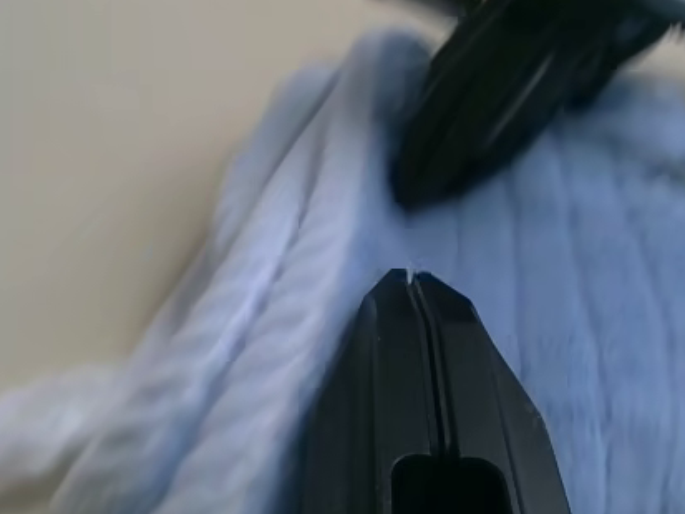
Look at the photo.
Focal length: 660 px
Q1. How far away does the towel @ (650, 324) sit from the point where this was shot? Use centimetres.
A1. Estimated at 15.2 cm.

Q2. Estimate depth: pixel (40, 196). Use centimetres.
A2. About 17.8 cm.

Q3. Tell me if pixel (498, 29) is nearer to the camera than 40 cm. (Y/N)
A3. Y.

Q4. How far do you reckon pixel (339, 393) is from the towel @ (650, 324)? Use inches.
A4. Somewhere around 3.5 in.

